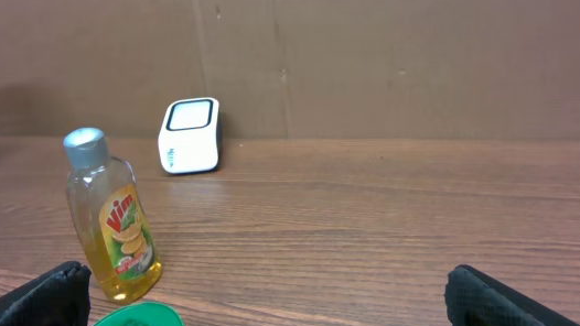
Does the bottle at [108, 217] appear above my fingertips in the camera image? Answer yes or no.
Yes
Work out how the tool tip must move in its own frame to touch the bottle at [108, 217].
14.3 cm left; 10.6 cm down; 17.9 cm forward
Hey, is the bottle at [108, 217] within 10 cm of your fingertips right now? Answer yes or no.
No
